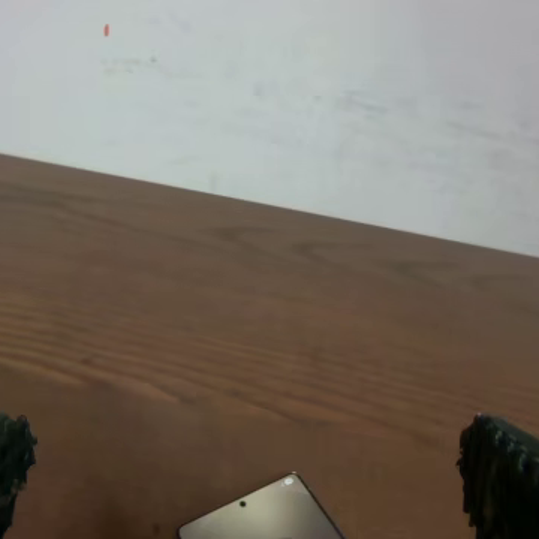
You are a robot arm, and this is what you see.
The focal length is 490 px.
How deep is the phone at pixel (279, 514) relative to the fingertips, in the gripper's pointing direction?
About 0.101 metres.
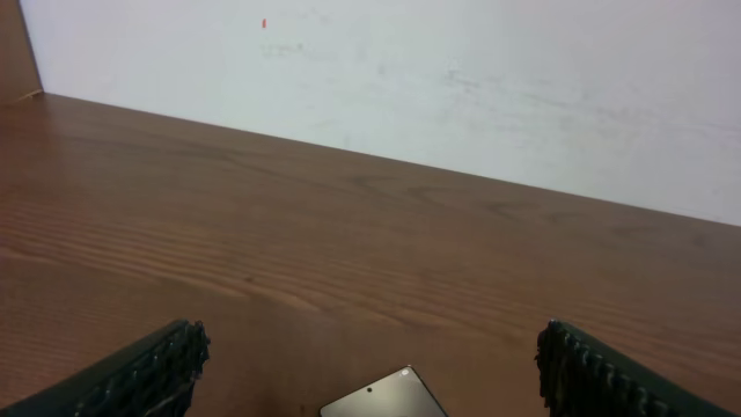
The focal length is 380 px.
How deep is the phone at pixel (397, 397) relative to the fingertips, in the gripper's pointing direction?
About 0.101 metres.
